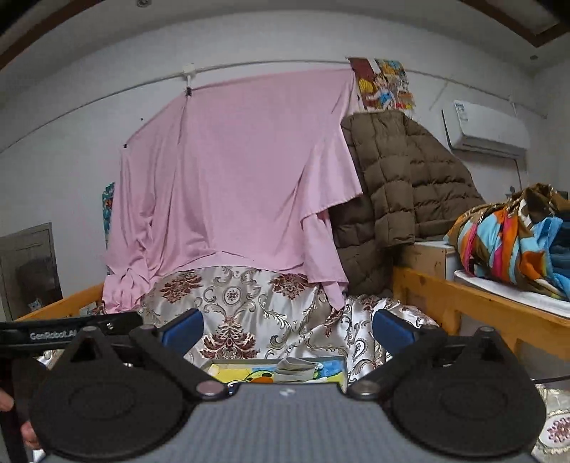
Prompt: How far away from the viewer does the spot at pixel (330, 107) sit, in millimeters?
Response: Roughly 1134 millimeters.

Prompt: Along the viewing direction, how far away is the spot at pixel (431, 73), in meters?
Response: Roughly 1.230 meters.

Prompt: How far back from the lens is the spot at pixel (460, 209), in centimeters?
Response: Roughly 69.5 centimeters.

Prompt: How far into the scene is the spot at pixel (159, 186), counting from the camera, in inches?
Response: Roughly 44.0 inches.

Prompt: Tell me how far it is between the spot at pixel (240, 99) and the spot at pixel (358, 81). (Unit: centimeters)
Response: Roughly 62.8 centimeters.

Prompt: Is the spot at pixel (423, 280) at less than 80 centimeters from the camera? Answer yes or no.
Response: Yes.

